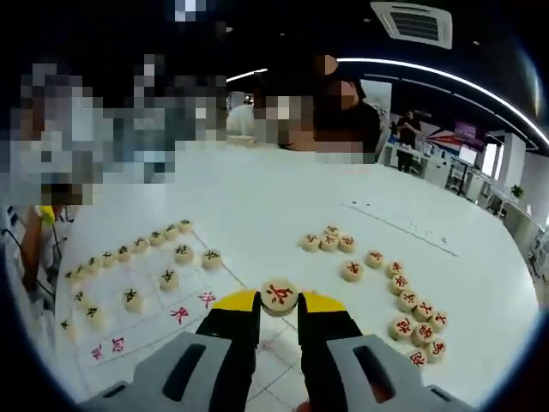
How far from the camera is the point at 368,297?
0.17 m

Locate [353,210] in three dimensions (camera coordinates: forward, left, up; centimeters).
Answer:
(35.3, -15.6, -0.7)

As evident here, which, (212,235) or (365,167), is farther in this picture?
(365,167)

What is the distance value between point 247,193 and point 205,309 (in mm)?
285

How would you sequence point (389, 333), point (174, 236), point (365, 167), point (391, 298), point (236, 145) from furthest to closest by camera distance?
1. point (236, 145)
2. point (365, 167)
3. point (174, 236)
4. point (391, 298)
5. point (389, 333)

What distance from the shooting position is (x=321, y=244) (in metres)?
0.25

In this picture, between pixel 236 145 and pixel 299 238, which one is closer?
pixel 299 238

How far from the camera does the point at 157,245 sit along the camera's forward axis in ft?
0.73

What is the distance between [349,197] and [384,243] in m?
0.17

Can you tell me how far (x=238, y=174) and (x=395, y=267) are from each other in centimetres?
45.8

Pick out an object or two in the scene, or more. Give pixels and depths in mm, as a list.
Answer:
- board (171, 313): 137 mm

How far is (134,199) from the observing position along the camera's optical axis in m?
0.35

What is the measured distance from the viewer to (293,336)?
5.29 inches

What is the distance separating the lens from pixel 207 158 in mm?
709

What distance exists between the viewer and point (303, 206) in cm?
36.0

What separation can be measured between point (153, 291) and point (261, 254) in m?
0.15

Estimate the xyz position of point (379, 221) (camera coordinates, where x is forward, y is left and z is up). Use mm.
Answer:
(318, -200, -28)

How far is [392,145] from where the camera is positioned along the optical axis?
263.4 centimetres
